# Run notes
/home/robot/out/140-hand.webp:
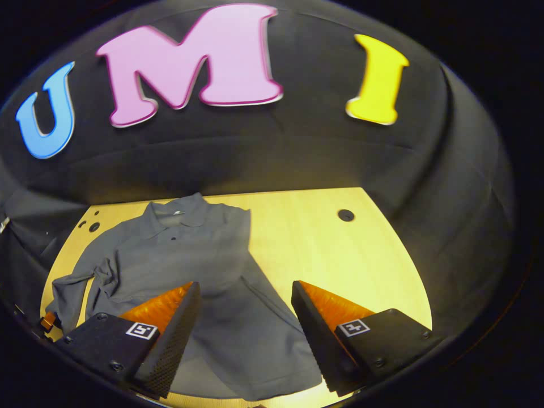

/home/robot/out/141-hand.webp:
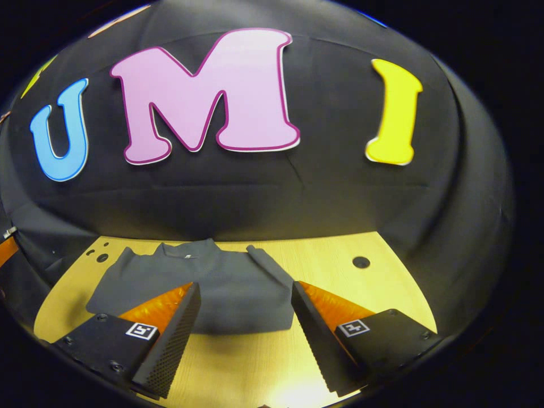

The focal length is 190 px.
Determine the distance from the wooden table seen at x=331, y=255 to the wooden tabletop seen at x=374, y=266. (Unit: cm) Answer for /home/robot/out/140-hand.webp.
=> 12.2 centimetres
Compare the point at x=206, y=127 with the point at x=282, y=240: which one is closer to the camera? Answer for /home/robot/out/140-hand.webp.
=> the point at x=206, y=127
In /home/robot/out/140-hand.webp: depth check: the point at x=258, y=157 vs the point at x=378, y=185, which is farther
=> the point at x=378, y=185
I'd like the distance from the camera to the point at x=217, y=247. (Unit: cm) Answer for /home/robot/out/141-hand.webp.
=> 50.2 centimetres
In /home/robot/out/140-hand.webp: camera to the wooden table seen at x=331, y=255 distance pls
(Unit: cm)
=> 40.0 centimetres
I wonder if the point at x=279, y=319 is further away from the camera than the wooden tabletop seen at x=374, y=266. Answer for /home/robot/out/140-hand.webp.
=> nope
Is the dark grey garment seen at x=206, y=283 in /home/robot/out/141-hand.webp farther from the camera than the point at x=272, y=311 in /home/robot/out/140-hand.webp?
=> yep
